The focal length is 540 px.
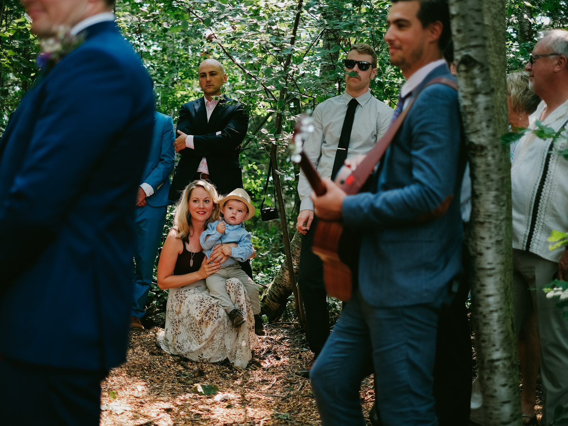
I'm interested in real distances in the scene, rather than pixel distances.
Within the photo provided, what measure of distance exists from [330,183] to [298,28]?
150 inches

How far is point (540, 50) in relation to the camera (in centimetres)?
323

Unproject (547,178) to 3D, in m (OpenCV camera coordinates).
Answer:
(1.54, -0.20, 3.15)

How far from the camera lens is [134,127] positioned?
154 cm

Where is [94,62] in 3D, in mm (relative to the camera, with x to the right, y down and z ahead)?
(-523, -417, 1468)

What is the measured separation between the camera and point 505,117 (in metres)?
2.36

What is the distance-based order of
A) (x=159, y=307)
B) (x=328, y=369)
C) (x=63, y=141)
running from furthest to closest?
(x=159, y=307), (x=328, y=369), (x=63, y=141)

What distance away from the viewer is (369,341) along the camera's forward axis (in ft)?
6.97

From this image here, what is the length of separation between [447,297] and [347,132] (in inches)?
102

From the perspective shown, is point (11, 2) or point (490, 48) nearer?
point (490, 48)

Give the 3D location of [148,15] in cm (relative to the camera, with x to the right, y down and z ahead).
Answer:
(-165, -240, 649)

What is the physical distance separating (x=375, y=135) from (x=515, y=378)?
2533 millimetres

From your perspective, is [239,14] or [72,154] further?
[239,14]

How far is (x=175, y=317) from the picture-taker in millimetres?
4830

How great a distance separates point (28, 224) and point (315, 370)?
1.24 meters

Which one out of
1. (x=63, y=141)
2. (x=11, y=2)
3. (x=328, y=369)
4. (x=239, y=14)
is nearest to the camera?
(x=63, y=141)

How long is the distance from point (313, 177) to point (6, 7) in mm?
3770

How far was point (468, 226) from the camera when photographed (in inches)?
88.5

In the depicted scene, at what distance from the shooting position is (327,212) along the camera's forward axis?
203 cm

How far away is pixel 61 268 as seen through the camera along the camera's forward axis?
4.79 ft

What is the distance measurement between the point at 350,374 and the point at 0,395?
4.00ft

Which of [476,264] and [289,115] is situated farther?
[289,115]

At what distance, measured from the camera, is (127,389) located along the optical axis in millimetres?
3999
